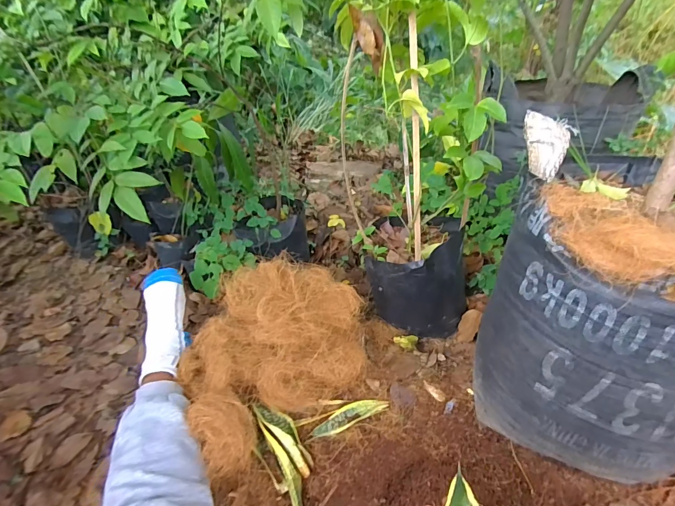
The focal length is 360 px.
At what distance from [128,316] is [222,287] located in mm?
378

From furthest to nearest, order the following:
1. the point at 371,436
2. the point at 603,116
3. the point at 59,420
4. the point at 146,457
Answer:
the point at 603,116, the point at 59,420, the point at 371,436, the point at 146,457

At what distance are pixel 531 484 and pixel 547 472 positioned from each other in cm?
3.7

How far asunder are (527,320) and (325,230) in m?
0.733

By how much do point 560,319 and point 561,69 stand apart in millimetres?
766

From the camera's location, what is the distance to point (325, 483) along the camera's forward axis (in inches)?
24.13

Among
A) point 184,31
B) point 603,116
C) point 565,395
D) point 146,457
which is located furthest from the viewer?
point 184,31

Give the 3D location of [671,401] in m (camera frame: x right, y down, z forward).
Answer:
(0.422, 0.187, 0.429)

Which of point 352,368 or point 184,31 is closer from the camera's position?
point 352,368

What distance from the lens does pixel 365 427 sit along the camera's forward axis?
0.669 meters

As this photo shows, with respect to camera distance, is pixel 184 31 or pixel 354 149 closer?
pixel 184 31

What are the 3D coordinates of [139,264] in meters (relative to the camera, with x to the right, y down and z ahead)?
(-0.620, 0.039, 1.180)

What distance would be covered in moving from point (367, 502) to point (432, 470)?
120 millimetres

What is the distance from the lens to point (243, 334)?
2.483 feet

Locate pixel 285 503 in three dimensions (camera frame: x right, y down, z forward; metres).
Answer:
(-0.086, 0.419, 0.600)

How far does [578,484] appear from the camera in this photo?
0.543 m

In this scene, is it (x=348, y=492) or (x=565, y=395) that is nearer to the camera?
(x=565, y=395)

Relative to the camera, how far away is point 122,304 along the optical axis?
41.55 inches

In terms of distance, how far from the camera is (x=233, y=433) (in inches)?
24.64

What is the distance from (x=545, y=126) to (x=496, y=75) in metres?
0.517

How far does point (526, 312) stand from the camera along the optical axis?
20.60 inches

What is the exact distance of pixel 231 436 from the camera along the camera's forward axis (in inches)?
24.52

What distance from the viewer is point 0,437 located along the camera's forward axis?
74.2 cm
